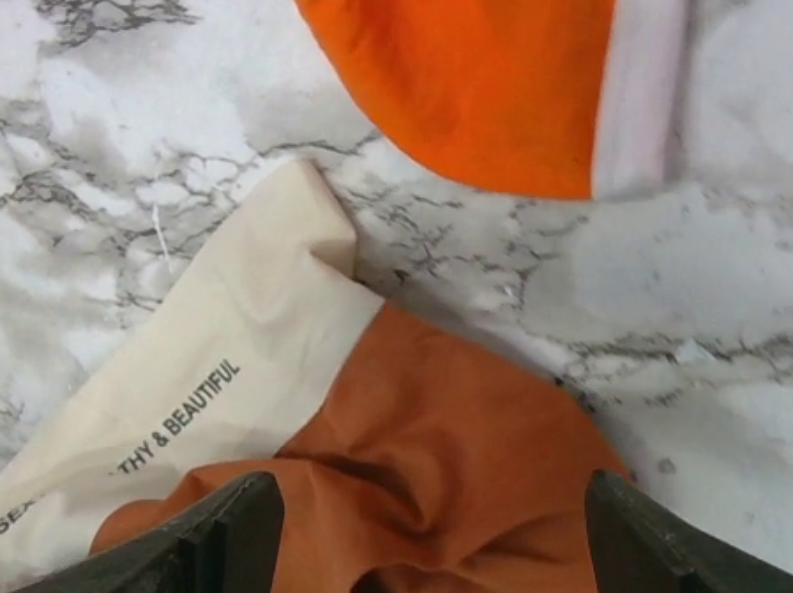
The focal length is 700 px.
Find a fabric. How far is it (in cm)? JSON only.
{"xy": [521, 80], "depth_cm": 17.6}
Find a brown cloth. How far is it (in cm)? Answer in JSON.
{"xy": [437, 583], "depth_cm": 23.8}
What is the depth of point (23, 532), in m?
0.266
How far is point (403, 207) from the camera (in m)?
0.217
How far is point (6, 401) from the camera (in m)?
0.333
